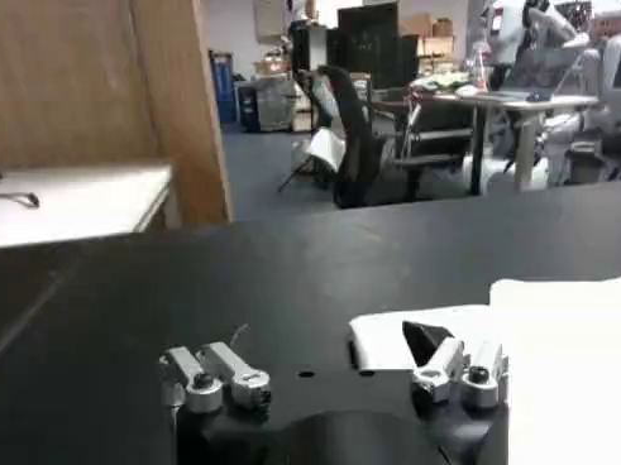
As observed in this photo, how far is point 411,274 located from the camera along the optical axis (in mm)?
439

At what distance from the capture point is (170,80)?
44.05 inches

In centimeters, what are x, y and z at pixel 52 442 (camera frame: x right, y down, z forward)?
(-17.3, 14.1, 27.6)

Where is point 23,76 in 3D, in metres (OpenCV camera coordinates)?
(-0.823, -0.448, 1.183)

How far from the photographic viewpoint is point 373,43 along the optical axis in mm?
2332

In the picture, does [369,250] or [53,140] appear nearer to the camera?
[369,250]

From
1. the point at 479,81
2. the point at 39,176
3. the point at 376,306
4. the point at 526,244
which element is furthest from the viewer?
the point at 479,81

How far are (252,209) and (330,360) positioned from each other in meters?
2.893

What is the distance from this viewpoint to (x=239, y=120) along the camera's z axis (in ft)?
20.078

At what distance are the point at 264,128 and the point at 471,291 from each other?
582.5cm

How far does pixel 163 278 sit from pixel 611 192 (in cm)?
62.4

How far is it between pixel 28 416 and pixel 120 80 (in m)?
1.160

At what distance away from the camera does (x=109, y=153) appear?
1.288 meters

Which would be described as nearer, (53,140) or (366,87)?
(53,140)

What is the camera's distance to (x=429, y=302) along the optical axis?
1.277ft

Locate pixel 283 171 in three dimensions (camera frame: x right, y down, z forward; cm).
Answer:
(-25.9, -59.8, 408.4)

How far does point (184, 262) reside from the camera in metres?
0.512

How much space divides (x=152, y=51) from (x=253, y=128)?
505.6cm

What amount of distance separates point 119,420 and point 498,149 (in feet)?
10.335

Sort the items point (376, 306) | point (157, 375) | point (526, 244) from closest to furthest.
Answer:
point (157, 375)
point (376, 306)
point (526, 244)

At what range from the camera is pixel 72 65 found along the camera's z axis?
1.196 metres

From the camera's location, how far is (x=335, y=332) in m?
0.360

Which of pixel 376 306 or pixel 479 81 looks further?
pixel 479 81
